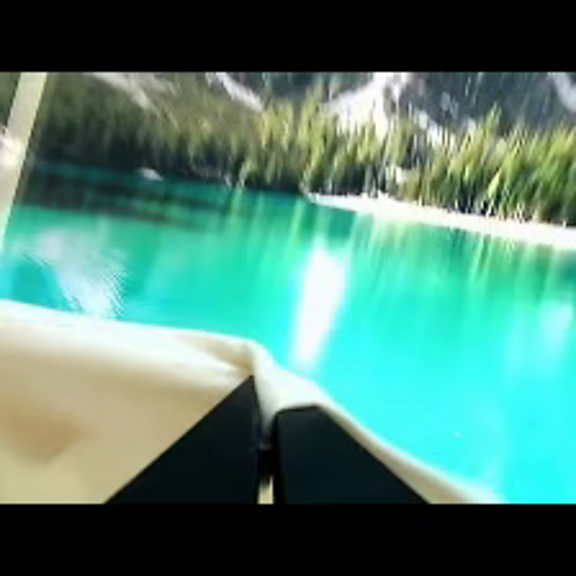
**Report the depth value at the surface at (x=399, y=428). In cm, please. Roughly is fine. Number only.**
45

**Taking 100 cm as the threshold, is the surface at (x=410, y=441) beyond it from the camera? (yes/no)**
no

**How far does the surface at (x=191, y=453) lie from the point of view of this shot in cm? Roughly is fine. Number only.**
11

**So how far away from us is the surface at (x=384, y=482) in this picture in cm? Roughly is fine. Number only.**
10

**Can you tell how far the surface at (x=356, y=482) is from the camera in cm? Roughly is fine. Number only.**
10

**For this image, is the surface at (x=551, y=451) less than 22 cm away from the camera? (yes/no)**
no

